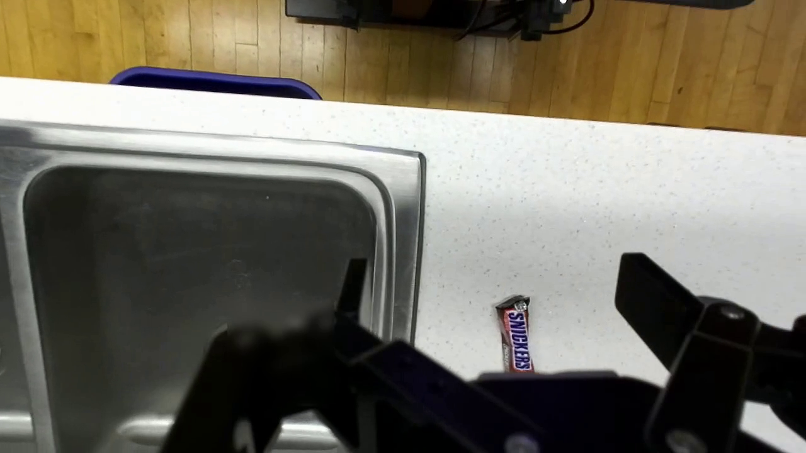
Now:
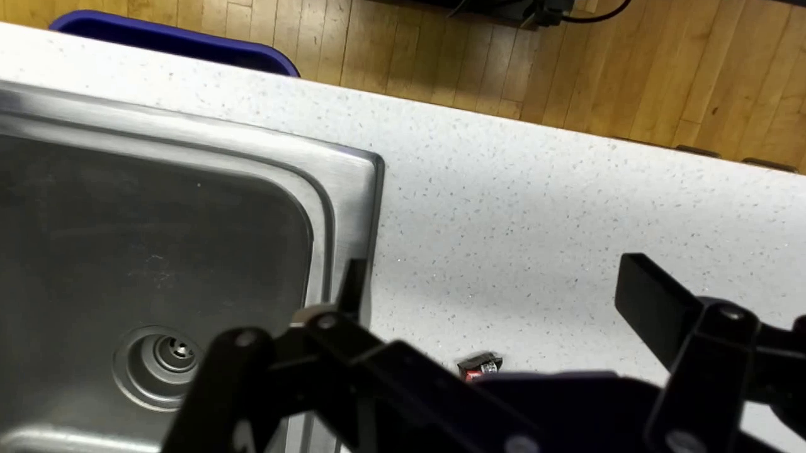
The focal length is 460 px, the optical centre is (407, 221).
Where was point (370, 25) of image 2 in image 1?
[365, 49]
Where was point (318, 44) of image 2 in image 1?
[320, 72]
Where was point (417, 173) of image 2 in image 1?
[450, 163]
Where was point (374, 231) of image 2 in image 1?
[423, 210]
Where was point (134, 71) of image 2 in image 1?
[236, 111]
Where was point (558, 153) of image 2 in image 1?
[553, 136]
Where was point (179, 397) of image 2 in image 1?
hidden
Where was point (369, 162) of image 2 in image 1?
[415, 158]
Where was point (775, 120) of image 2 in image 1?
[735, 92]
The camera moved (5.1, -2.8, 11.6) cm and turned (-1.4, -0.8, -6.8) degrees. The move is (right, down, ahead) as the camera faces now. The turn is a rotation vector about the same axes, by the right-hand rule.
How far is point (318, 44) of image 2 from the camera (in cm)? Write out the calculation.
Same point in image 1: (320, 72)
Lens distortion: small
Corrected for the turn = (320, 72) rotated by (1.4, 0.8, 6.8) degrees = (345, 51)
Disparity in x = 345 - 318 = 27 px
Pixels from centre = 345 - 407 = -62 px
Depth = (focal length * move right - pixels from centre * move ahead) / disparity = (460 * 5.1 - (-62) * 11.6) / 27 = (2346 - (-719.2)) / 27 = 3065.2 / 27 = 113.5 cm
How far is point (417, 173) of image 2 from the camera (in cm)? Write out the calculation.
Same point in image 1: (450, 163)
Lens distortion: small
Corrected for the turn = (450, 163) rotated by (1.4, 0.8, 6.8) degrees = (464, 157)
Disparity in x = 464 - 417 = 47 px
Pixels from centre = 464 - 407 = 57 px
Depth = (focal length * move right - pixels from centre * move ahead) / disparity = (460 * 5.1 - 57 * 11.6) / 47 = (2346 - 661.2) / 47 = 1684.8 / 47 = 35.8 cm
